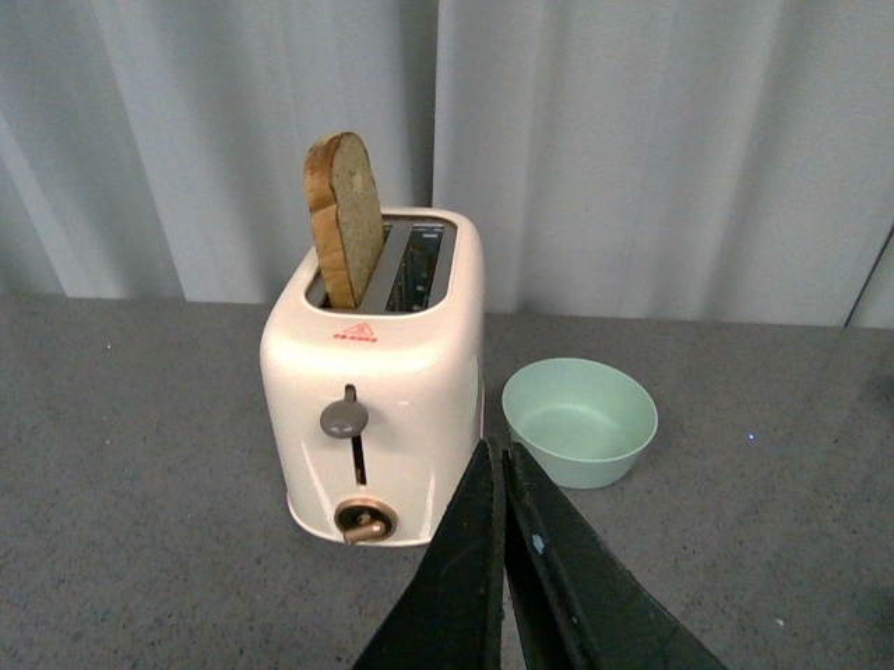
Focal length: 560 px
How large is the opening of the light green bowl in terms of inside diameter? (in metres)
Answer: 0.118
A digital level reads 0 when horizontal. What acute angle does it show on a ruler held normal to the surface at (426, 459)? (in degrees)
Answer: 1
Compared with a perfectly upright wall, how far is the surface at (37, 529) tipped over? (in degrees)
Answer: 90
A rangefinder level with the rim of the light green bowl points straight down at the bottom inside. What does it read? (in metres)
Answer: 0.044
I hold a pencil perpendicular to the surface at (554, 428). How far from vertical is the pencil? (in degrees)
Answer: 5
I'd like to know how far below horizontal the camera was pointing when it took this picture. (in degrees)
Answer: 32
